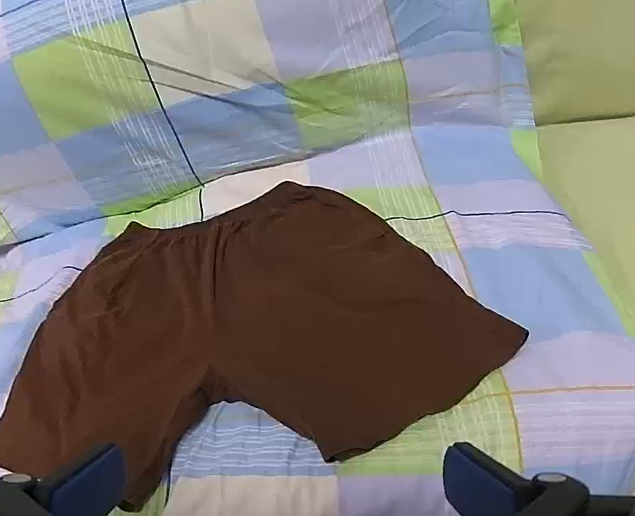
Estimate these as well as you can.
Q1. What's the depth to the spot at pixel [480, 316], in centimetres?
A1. roughly 58.2 cm

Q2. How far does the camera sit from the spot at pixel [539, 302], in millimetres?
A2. roughly 588 mm

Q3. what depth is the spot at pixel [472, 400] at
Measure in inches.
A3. roughly 19.9 in

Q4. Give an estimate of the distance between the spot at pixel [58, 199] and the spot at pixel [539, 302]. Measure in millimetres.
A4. roughly 747 mm

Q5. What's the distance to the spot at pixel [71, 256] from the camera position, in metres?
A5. roughly 0.809 m

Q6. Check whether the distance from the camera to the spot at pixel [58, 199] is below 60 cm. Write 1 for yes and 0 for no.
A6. 0

